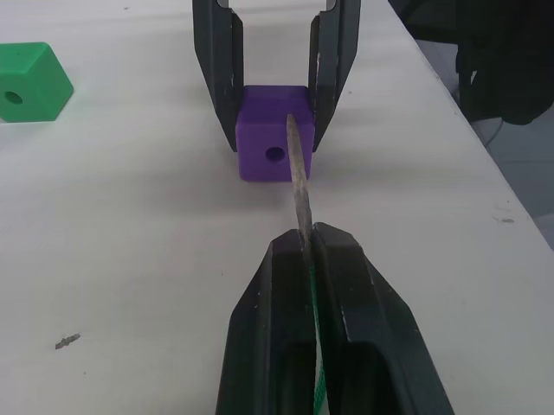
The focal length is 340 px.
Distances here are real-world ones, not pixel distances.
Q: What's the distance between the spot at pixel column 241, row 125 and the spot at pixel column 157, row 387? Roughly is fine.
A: Roughly 3 inches.
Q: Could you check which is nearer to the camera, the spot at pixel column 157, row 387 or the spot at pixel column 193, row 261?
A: The spot at pixel column 157, row 387.
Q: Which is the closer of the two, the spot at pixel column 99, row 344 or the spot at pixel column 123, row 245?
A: The spot at pixel column 99, row 344.
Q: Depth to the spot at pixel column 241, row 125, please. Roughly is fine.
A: Roughly 5 inches.
